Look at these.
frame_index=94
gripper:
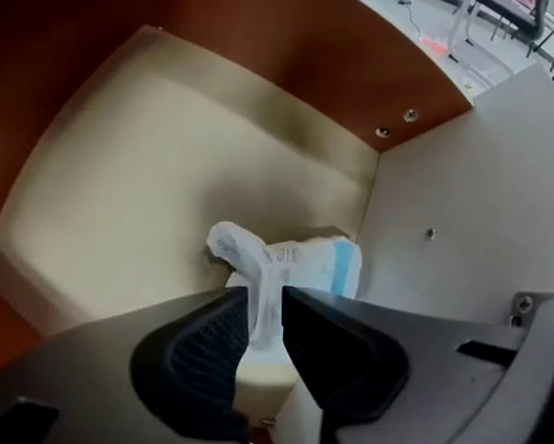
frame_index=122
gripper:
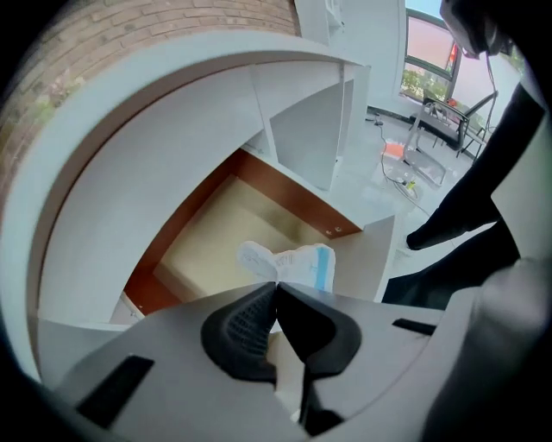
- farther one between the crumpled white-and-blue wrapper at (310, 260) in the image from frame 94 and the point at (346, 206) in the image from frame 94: The point at (346, 206) in the image from frame 94
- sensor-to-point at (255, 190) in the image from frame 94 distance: 15.4 cm
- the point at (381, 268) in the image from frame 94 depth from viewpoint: 15.2 cm
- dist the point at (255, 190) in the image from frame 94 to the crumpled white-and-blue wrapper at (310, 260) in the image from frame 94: 6.6 cm
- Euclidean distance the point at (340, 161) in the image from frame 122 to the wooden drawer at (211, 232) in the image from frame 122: 113.0 cm
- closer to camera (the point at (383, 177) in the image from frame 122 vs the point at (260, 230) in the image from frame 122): The point at (260, 230) in the image from frame 122
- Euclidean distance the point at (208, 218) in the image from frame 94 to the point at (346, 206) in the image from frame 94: 11.9 cm
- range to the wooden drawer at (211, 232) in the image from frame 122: 25.0 cm
